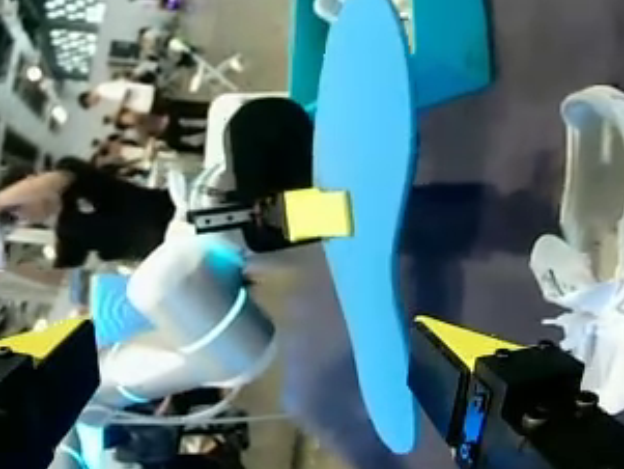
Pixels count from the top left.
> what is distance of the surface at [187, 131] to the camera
It's 461.2 cm away.
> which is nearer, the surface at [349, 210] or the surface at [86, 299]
The surface at [349, 210].
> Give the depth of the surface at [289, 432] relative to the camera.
That's 272.4 cm.
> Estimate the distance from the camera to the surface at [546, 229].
That's 44.7 cm.
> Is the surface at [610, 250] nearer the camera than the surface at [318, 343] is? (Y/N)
Y
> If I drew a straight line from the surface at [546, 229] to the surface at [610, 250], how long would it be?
Just about 10.4 cm.
